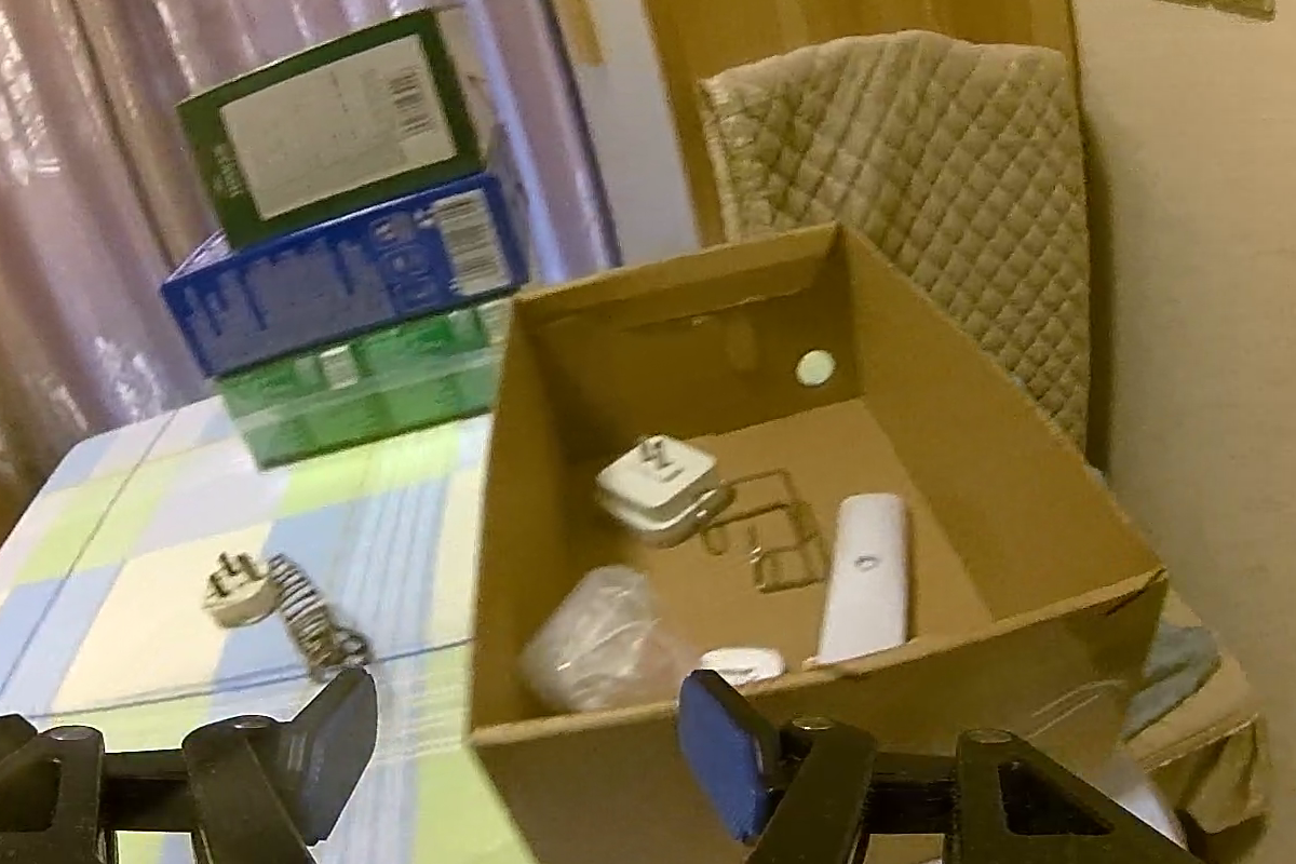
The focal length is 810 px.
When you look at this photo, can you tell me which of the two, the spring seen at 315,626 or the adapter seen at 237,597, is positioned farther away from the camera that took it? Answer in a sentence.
When the spring seen at 315,626 and the adapter seen at 237,597 are compared by camera distance, the farther is the adapter.
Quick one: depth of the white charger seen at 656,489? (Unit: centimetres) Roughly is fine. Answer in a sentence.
From where the picture was taken, the white charger seen at 656,489 is about 46 centimetres away.
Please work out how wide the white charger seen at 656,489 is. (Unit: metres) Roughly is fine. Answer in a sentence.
The estimated width of the white charger seen at 656,489 is 0.07 metres.
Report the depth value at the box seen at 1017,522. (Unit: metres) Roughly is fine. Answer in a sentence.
Measured from the camera, the box seen at 1017,522 is 0.29 metres away.
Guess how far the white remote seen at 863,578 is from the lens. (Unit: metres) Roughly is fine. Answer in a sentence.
The estimated depth of the white remote seen at 863,578 from the camera is 0.37 metres.
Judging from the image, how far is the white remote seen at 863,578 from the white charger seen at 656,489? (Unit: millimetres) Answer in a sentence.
The white remote seen at 863,578 and the white charger seen at 656,489 sit about 135 millimetres from each other.
